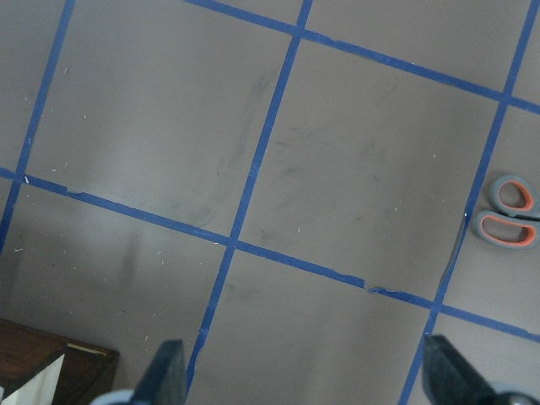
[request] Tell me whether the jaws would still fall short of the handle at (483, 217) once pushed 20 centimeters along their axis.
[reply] yep
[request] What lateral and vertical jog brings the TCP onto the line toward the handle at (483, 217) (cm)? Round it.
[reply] right 21 centimeters, then up 2 centimeters
